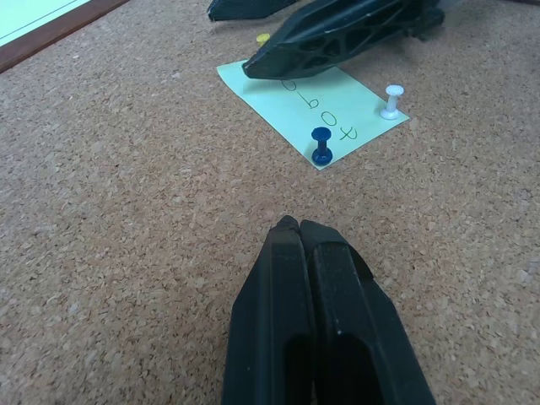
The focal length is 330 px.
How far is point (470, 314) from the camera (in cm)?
9.3
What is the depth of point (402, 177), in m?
0.12
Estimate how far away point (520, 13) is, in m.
0.19
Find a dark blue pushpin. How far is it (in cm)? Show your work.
Position in the image: (321, 146)
Endpoints: (321, 126), (321, 165)
Span in pixels = 165 - 126 = 39 px
Physical span: about 1.5 cm
Depth = focal length * physical span / span in pixels = 330 * 1.5 / 39 = 12.7 cm
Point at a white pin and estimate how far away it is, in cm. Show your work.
Position in the image: (393, 101)
Endpoints: (388, 119), (396, 85)
Span in pixels = sqrt((396 - 388)^2 + (119 - 85)^2) = 35 px
Physical span: about 1.4 cm
Depth = focal length * physical span / span in pixels = 330 * 1.4 / 35 = 13.2 cm
